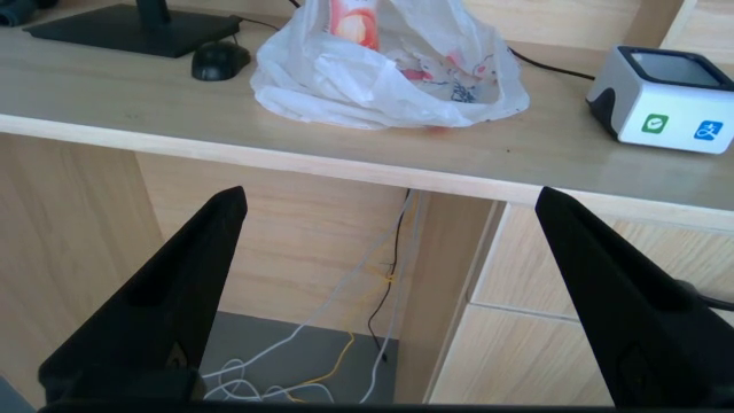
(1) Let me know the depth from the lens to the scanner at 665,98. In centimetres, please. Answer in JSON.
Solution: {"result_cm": 32.6}
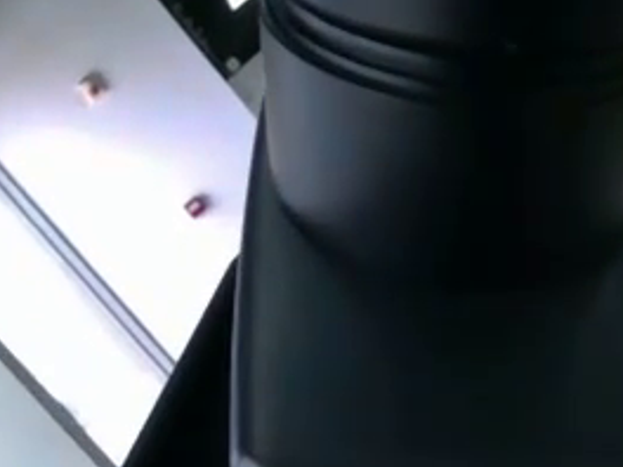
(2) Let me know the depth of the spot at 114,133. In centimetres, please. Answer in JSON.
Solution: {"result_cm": 394.0}
